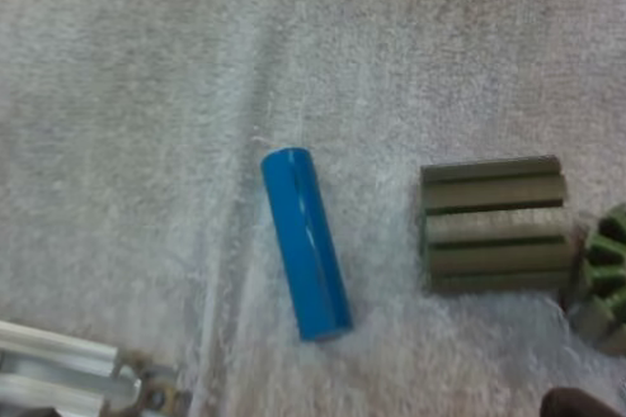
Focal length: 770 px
the blue cylinder actual length: 0.066 metres
